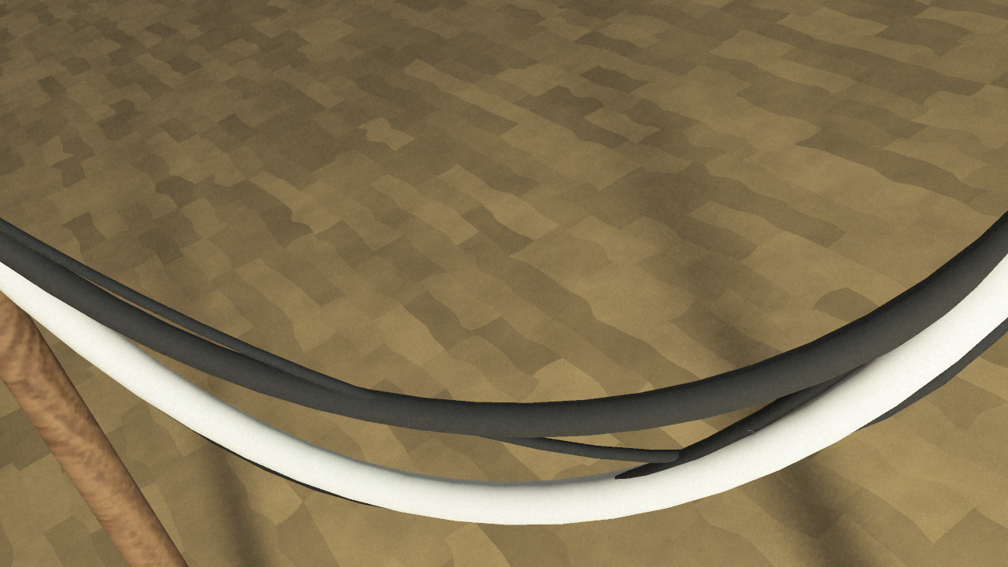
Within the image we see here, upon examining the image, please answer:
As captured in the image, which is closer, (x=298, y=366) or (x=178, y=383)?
(x=298, y=366)

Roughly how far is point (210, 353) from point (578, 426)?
0.368 ft

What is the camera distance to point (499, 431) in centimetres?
28.7

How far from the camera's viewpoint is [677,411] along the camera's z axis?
259mm

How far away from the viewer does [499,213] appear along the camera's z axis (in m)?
0.915

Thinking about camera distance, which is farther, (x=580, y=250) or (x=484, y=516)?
(x=580, y=250)

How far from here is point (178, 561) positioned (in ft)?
1.357

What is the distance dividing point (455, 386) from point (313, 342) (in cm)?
14.2

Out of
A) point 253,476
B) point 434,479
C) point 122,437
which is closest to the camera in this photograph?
point 434,479

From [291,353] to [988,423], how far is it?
1.582 feet

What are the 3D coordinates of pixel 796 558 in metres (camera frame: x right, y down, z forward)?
(0.151, 0.142, 0.567)

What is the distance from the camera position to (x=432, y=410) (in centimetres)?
29.5

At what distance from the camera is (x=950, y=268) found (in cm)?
21.1

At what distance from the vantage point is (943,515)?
566 mm

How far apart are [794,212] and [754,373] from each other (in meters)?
0.593

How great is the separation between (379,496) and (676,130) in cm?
68.5

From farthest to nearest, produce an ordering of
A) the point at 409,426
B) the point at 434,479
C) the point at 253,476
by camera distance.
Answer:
the point at 253,476
the point at 434,479
the point at 409,426

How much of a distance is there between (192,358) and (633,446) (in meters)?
0.390

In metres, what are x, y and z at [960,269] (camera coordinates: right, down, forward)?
(0.087, -0.003, 0.209)

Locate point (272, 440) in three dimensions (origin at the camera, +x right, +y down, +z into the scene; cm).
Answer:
(-7.0, 4.8, 33.3)

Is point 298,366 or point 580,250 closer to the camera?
point 298,366

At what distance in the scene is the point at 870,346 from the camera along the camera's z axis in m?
0.226

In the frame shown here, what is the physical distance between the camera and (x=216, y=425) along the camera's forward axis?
13.12 inches
